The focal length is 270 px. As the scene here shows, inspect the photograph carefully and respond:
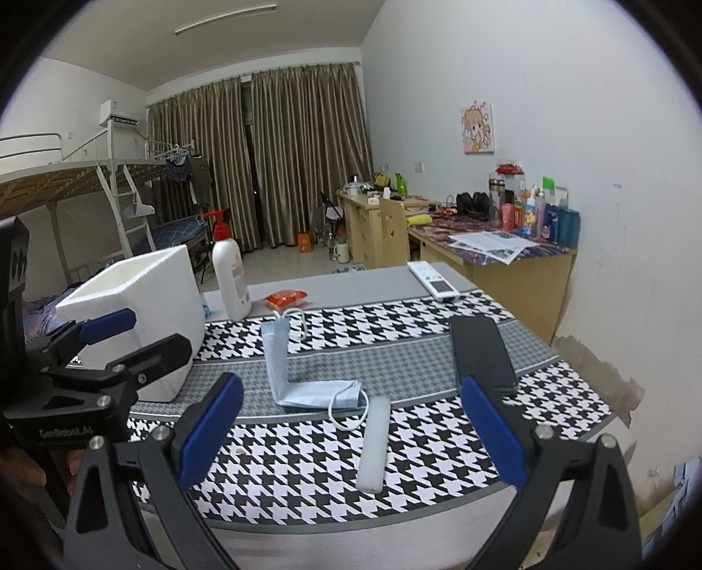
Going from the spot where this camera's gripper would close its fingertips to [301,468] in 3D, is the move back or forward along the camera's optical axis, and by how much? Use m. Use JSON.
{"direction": "forward", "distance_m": 0.080}

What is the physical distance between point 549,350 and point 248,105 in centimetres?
436.2

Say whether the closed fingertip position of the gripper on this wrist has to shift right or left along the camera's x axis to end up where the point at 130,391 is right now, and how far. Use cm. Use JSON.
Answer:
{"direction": "left", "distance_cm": 9.8}

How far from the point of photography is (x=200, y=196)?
119.84 inches

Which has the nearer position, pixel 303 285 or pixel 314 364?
pixel 314 364

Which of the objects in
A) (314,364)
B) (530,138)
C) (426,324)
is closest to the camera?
(314,364)

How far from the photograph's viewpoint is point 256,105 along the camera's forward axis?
2916 mm

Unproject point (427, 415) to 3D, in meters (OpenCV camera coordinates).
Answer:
(0.080, 0.122, 0.256)

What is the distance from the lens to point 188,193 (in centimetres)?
322.7

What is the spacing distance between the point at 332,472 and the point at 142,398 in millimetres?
279

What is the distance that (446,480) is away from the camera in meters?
0.185

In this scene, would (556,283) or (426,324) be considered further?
(556,283)

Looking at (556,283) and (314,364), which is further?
(556,283)

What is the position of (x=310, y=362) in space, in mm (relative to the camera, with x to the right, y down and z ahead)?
(-54, 85, 351)

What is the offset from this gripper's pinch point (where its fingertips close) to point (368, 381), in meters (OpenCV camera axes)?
(0.020, 0.062, 0.184)

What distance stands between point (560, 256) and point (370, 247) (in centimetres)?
141.5

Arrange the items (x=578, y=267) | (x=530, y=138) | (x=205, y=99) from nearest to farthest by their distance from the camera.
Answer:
(x=578, y=267)
(x=530, y=138)
(x=205, y=99)

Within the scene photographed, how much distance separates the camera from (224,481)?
18.9 centimetres

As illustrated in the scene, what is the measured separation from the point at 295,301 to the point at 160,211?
13.769 feet

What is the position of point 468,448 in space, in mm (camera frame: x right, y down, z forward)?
(111, 142, 211)

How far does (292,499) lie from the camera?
7.06 inches

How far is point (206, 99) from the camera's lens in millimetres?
2695

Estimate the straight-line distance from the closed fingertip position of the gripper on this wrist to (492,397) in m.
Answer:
0.067

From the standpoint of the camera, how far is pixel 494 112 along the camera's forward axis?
100.2 cm

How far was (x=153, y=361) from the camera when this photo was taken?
0.347 ft

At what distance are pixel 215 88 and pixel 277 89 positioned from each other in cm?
96.5

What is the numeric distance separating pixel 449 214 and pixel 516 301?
0.641 meters
